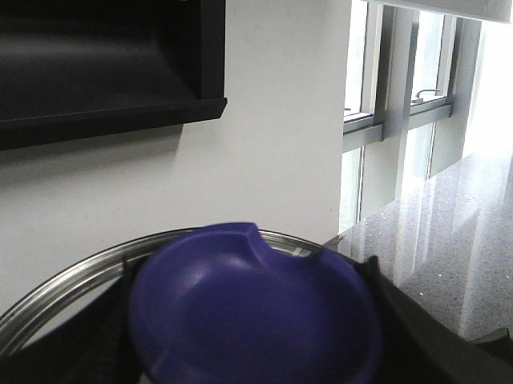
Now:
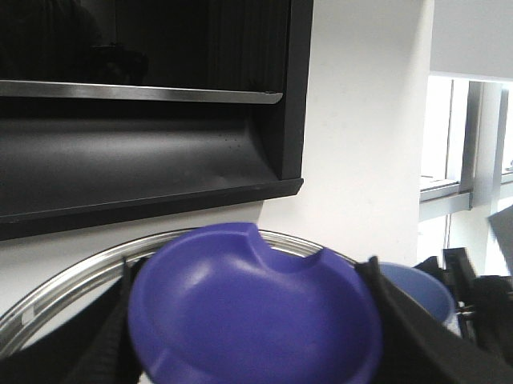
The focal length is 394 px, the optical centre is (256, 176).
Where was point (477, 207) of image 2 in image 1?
[388, 138]
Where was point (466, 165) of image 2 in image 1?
[379, 97]
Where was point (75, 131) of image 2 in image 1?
out of view
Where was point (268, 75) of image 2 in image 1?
out of view
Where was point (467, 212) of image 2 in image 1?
[380, 143]
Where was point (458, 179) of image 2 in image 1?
[372, 112]
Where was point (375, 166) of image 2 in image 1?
[301, 90]
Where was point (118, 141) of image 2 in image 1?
out of view
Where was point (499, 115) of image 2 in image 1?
[410, 46]
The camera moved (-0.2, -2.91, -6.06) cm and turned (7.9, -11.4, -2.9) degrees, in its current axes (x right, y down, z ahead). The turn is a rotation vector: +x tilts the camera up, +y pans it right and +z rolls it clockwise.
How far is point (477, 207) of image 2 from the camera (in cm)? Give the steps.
In image 1: (388, 138)
Lens distortion: small
Corrected for the turn = (388, 138) rotated by (-7.9, 11.4, 2.9) degrees = (483, 201)
Disparity in x = 483 - 477 = 6 px, too small to triangulate
Estimated depth ≈ 163.1 cm
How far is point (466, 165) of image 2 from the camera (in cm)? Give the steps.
In image 1: (379, 97)
Lens distortion: small
Corrected for the turn = (379, 97) rotated by (-7.9, 11.4, 2.9) degrees = (472, 157)
Disparity in y = 157 - 165 = -8 px, too small to triangulate
Estimated depth ≈ 161.5 cm
